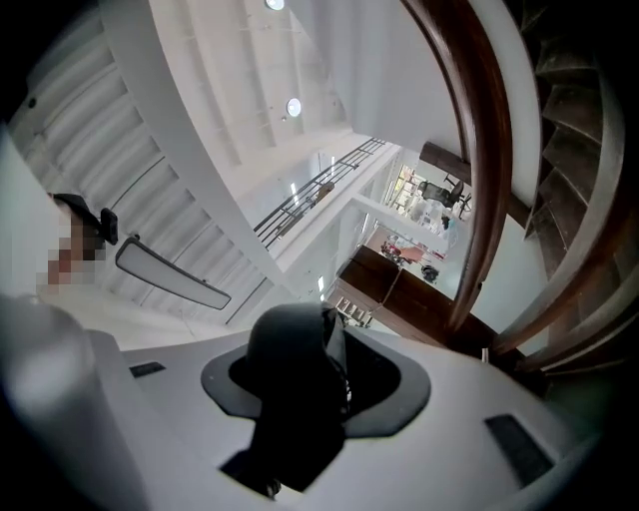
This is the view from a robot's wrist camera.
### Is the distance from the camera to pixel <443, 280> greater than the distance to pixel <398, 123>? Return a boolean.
true

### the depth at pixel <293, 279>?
3.55 m

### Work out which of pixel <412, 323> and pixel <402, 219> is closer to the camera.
pixel <412, 323>

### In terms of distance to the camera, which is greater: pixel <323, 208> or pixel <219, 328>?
pixel <323, 208>

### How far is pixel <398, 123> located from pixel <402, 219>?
2.36 m

